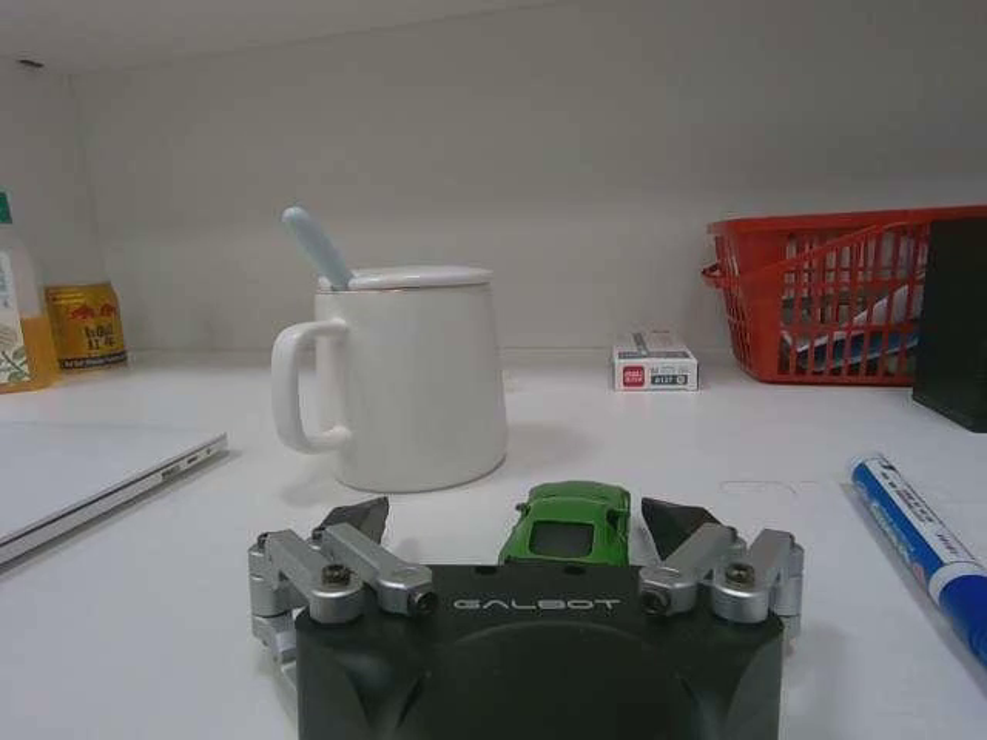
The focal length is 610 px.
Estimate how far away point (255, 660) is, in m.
0.170
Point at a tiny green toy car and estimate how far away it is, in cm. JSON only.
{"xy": [574, 520], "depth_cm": 18.9}
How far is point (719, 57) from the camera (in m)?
0.535
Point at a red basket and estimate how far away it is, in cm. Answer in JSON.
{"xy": [821, 289], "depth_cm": 41.2}
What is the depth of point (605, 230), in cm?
59.2
